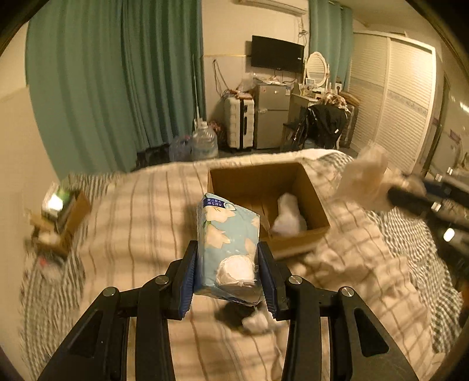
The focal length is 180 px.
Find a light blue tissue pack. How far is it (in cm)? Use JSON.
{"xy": [227, 226], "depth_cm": 11.3}
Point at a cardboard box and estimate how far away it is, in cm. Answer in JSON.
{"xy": [253, 187], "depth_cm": 44.6}
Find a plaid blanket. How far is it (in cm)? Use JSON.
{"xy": [142, 226], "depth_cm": 33.3}
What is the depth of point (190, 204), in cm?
43.5
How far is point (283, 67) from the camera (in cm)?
176.3
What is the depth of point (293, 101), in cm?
193.3
